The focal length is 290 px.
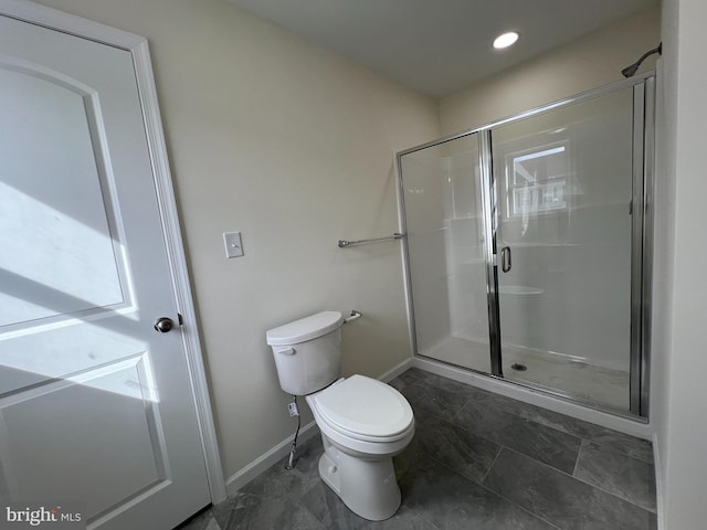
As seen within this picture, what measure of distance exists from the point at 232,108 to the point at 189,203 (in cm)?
51

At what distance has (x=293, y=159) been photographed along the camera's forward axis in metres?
1.58

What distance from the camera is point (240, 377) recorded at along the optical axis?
1396 mm

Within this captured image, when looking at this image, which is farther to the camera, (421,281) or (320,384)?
(421,281)

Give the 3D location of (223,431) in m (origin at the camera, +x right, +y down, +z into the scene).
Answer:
(-0.61, 0.79, 1.35)

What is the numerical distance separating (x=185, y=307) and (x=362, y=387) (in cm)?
87

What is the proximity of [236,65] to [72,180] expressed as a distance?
34.2 inches

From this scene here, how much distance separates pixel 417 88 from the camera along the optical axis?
92.8 inches

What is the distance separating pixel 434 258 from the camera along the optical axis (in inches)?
99.0

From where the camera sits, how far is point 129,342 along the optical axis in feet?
3.59

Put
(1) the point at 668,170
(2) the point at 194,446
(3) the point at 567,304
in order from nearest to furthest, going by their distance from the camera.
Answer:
(1) the point at 668,170 < (2) the point at 194,446 < (3) the point at 567,304

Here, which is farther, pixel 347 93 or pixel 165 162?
pixel 347 93

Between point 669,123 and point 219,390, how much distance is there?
202 centimetres

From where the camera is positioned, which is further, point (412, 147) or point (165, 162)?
point (412, 147)

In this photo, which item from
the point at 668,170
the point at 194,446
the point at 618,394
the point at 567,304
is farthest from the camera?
the point at 567,304

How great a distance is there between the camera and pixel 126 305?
42.8 inches

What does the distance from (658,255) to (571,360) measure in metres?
1.22

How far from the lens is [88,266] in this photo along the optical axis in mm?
1016

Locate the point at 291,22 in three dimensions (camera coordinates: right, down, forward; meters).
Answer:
(-0.33, -1.27, 1.50)

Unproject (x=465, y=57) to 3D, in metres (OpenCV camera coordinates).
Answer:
(0.78, -1.44, 1.98)

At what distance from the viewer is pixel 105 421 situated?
105cm

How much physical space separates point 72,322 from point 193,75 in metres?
1.09

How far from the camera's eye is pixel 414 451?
153 centimetres
